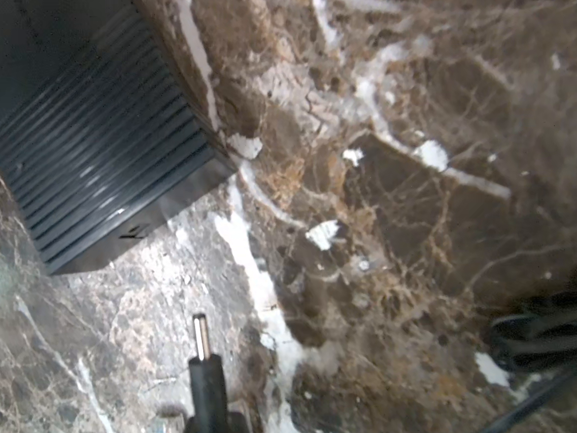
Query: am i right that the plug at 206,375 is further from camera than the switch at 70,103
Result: No
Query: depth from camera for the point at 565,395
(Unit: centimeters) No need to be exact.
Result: 11 cm
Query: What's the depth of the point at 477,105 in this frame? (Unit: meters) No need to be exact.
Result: 0.12 m
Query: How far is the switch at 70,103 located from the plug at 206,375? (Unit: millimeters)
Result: 85 mm
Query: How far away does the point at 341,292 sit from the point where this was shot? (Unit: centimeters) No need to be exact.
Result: 12 cm
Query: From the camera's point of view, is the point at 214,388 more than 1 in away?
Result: Yes
